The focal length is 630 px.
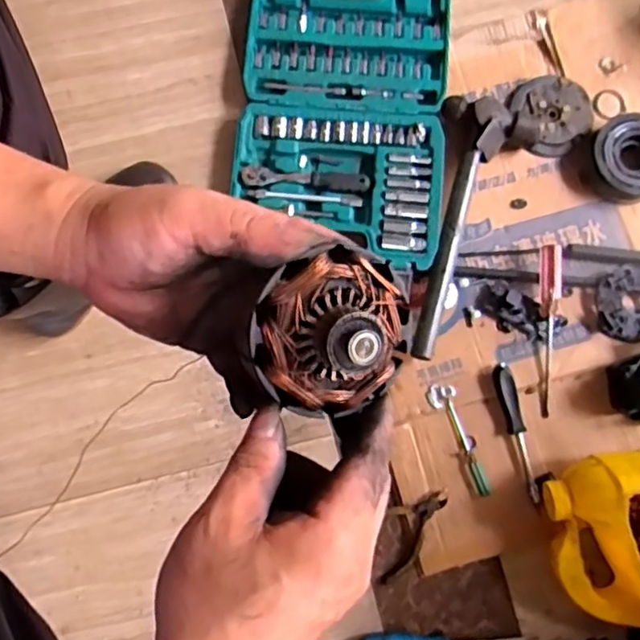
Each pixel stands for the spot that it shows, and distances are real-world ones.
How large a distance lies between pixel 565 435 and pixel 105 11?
2.592 feet

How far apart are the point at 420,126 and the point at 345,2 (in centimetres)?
20.5

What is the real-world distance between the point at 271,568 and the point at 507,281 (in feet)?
2.01

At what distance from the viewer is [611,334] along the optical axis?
76.6 cm

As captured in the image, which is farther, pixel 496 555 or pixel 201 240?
pixel 496 555

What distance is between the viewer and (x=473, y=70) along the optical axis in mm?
833

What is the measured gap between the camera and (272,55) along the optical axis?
2.656 feet

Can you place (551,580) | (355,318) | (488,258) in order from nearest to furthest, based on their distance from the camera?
(355,318) → (551,580) → (488,258)

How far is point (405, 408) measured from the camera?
0.74 meters

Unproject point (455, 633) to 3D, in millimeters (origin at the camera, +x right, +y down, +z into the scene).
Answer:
(151, 352, 717)

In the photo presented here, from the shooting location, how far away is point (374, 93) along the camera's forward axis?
798 millimetres

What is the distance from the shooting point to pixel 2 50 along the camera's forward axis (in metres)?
0.40

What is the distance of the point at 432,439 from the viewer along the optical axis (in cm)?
73.5

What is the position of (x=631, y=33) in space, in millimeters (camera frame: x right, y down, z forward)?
(409, -378, 865)

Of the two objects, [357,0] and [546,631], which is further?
[357,0]

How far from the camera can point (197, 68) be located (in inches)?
32.30

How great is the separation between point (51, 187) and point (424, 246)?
53.3 cm

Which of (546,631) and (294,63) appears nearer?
(546,631)

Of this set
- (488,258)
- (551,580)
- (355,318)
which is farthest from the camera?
(488,258)

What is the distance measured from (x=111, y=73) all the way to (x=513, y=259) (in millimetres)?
568

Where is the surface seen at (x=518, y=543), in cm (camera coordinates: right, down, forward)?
(22.2, 25.1, 72.2)

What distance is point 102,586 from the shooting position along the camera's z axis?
711 millimetres

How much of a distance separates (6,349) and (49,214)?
522 mm
